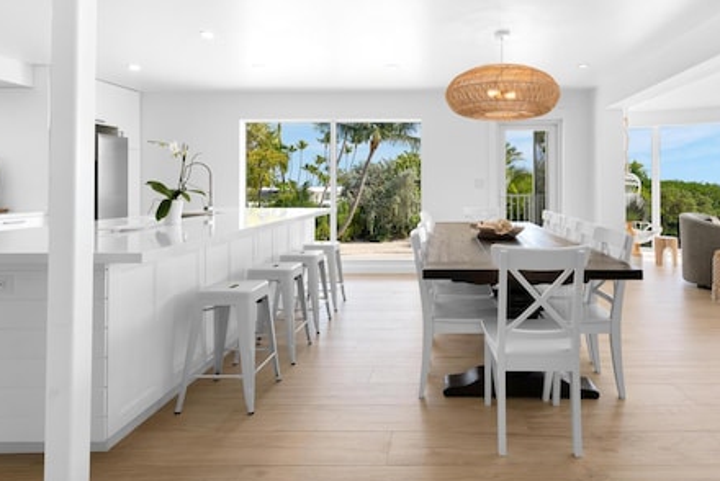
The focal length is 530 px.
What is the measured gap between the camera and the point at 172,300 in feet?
9.97

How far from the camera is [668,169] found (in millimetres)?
9189

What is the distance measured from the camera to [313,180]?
299 inches

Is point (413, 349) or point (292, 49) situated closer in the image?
point (413, 349)

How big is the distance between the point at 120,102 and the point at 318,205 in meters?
2.80

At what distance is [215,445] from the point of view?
2.55 metres

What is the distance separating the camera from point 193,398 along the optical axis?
3127mm

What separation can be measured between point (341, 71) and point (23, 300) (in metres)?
4.20

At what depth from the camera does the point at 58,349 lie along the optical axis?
186 centimetres

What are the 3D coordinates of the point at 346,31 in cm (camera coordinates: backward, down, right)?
(-441, -177, -11)

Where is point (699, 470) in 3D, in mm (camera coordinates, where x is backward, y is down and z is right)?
(-2083, 932, 1379)

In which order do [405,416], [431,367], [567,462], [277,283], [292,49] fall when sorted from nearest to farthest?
[567,462]
[405,416]
[431,367]
[277,283]
[292,49]

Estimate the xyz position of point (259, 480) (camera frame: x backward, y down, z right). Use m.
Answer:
(-2.25, 0.94, -0.38)

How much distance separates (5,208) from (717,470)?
661cm

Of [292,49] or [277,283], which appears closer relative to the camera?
[277,283]

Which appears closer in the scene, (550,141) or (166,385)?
(166,385)

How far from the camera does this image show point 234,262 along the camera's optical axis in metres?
3.97

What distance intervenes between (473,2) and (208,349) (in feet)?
9.65

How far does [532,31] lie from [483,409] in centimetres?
314

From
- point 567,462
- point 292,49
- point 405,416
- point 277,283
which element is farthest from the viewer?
point 292,49

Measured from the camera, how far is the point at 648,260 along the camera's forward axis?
7.81 meters

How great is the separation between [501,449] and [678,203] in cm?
868

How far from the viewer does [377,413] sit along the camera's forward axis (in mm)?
2787
